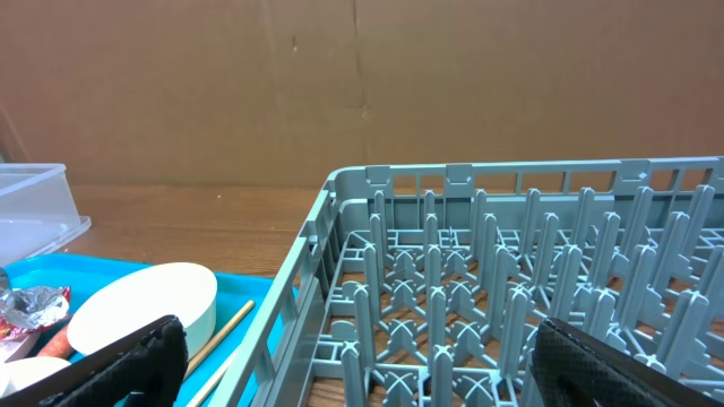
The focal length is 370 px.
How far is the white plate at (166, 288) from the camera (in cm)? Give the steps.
Actual size ≈ 12.1 cm
Edges: (80, 306), (215, 311)
Size in pixels = √((215 - 80)² + (311 - 306)²) = 135 px
Distance from the camera = focal length × actual size / size in pixels = 370 × 12.1 / 135 = 33.2 cm
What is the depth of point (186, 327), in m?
0.30
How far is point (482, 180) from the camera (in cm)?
43.6
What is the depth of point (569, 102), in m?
0.52
